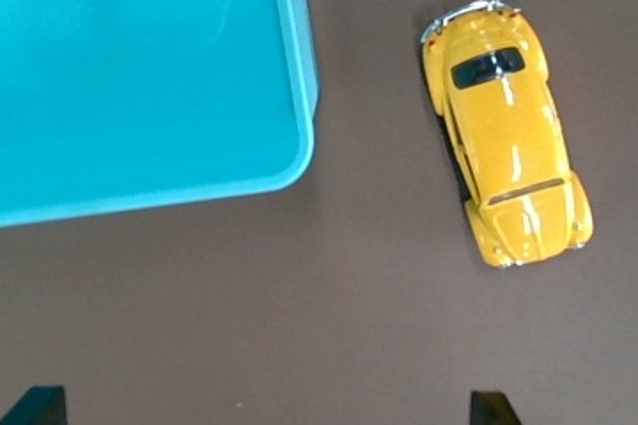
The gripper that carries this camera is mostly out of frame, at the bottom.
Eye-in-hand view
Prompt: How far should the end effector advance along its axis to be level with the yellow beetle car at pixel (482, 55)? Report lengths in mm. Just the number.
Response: 118

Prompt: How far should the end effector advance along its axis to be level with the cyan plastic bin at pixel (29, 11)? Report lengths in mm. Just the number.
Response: 152

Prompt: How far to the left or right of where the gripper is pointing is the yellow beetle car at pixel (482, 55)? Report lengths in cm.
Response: right 7.7

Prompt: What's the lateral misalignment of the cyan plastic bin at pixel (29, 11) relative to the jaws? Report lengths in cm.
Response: left 11.6

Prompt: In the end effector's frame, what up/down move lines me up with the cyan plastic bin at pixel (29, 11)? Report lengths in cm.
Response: up 10.7

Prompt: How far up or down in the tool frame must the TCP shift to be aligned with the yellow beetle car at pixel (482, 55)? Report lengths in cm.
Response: up 8.7

